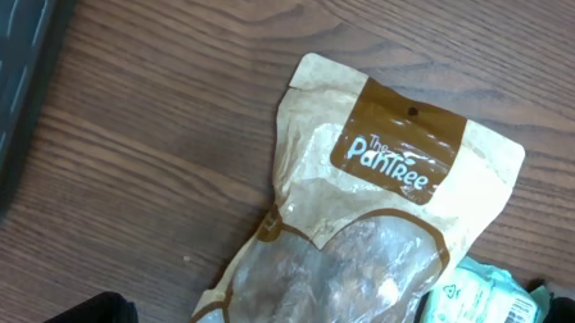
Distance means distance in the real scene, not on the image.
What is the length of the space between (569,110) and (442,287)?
5.98 inches

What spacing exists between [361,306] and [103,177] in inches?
7.19

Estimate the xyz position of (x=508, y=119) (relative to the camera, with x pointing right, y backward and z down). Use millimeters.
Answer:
(152, -271, -29)

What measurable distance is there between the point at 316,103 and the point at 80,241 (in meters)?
0.177

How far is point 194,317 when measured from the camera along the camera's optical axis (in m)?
0.263

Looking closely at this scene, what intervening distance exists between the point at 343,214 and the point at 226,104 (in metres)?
0.105

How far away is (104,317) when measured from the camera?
91 millimetres

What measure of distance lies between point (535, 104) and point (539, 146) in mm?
29

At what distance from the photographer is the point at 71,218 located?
11.15 inches

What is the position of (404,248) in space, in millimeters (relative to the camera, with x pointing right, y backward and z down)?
(71, -245, 52)

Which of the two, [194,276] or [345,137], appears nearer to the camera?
[345,137]

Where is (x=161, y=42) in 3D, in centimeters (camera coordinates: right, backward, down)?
(-7.9, -27.7, -7.6)

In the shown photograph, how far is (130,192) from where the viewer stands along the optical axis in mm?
281

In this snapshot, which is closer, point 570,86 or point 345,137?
point 345,137

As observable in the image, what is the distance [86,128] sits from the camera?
0.281 metres

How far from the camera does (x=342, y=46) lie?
273 millimetres

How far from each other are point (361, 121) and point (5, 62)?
0.602 ft

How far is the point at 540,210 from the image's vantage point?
27.3 centimetres

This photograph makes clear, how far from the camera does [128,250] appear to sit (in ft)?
0.928

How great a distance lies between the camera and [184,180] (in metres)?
0.280

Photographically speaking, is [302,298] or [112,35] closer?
[302,298]
